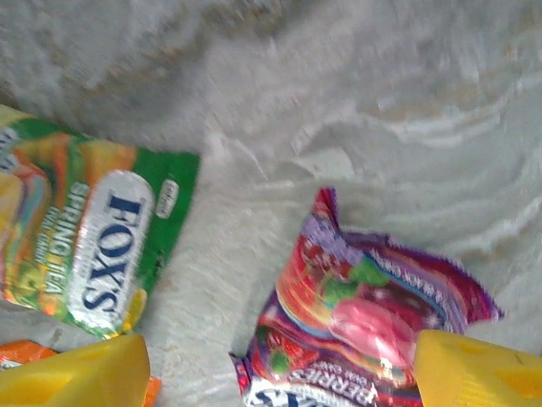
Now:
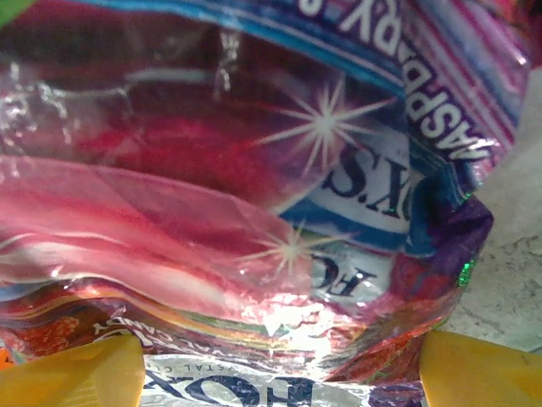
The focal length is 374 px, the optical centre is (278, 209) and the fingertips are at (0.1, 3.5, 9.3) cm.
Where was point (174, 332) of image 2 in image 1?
[352, 369]
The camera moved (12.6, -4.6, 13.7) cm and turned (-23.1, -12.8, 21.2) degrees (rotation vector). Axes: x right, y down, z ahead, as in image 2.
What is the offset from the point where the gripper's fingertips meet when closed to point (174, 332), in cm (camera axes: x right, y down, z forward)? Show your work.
Match in image 1: (352, 369)
Lens distortion: small
With the camera's turn undone = (352, 369) rotated by (23.1, 12.8, -21.2) degrees = (462, 165)
Disparity in x = 462 − 174 = 288 px
Pixels from centre = 462 − 278 = 184 px
Depth = (focal length × move right − pixels from centre × move ahead) / disparity = (374 × 12.6 − 184 × 13.7) / 288 = (4712.4 − 2520.8) / 288 = 2191.6 / 288 = 7.6 cm
Right of the camera = (x − centre x) × depth / focal length = (174 − 278) × 7.6 / 374 = -2.1 cm
Down from the camera = (y − centre y) × depth / focal length = (332 − 209) × 7.6 / 374 = 2.5 cm
Offset = (right, down, depth) − fingertips = (-2.1, 2.5, 7.6) − (0.1, 3.5, 9.3) = (-2.2, -1.0, -1.7) cm
Between the fingers? maybe
